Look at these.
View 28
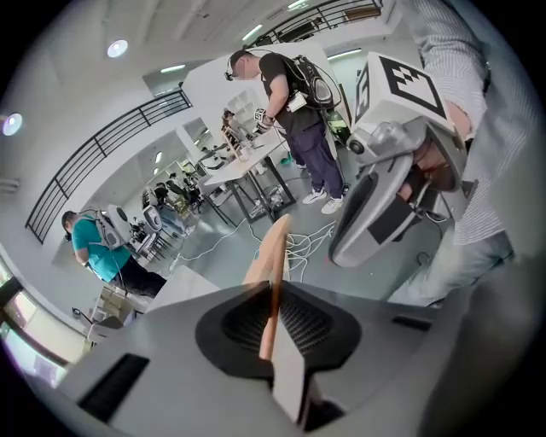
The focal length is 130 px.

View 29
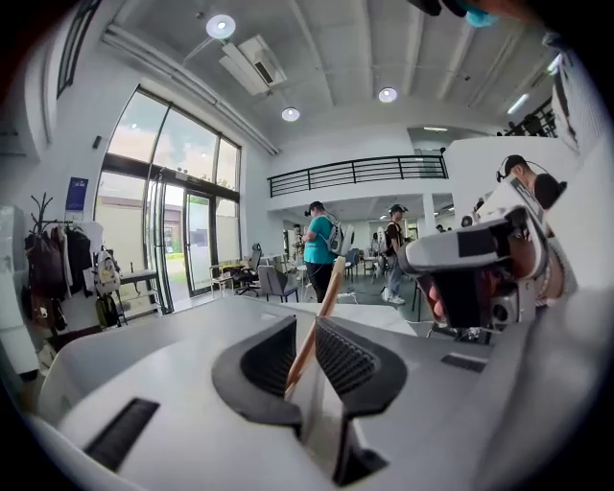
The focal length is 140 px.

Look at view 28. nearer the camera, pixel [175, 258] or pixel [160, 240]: pixel [175, 258]
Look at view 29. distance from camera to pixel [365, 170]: 14.4 feet
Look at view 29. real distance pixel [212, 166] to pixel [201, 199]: 3.7 feet
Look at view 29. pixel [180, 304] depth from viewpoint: 7.8 feet
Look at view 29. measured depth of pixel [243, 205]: 14.2 feet
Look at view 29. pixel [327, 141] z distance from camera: 15.5 feet
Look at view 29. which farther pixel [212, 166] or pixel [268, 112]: pixel [268, 112]
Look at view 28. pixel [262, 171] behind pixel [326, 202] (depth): 5.3 feet
